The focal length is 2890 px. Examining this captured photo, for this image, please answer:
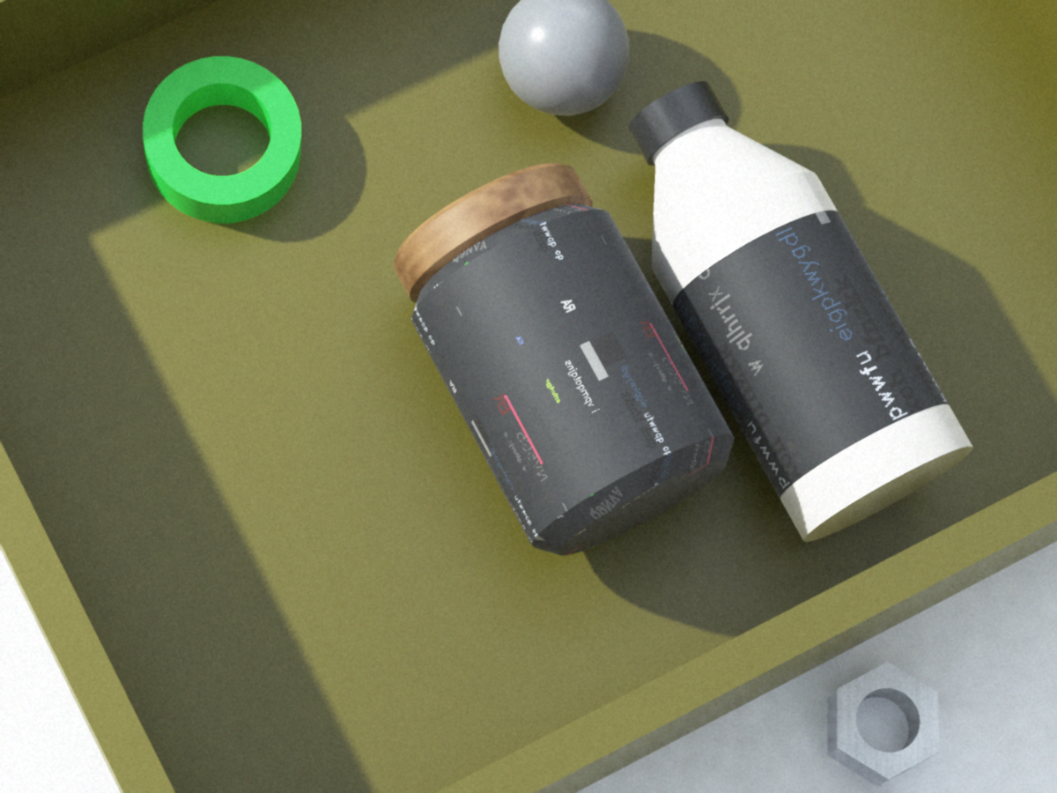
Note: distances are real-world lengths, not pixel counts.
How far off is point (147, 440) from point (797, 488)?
0.679 feet

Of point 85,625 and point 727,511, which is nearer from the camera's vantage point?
point 85,625

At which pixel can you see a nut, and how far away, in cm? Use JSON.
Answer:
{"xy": [911, 704], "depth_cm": 90.7}

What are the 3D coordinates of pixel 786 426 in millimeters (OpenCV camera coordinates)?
(79, 9, 887)

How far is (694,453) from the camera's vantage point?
34.12 inches

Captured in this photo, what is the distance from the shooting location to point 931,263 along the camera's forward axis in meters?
0.958

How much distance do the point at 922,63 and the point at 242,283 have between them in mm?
242

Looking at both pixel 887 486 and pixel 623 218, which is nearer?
pixel 887 486

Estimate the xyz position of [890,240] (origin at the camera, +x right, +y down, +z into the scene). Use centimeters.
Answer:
(12.0, -5.2, 95.9)

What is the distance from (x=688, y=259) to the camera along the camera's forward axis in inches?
35.44

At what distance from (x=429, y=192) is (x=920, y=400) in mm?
179

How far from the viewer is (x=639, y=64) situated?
968 mm

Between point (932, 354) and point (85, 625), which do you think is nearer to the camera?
point (85, 625)

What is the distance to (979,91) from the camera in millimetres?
976

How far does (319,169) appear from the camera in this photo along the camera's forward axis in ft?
3.113

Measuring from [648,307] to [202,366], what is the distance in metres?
0.149

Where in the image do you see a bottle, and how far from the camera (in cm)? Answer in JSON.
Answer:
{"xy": [790, 320], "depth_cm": 88.6}

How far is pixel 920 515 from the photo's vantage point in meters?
0.934

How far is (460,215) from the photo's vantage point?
2.885ft
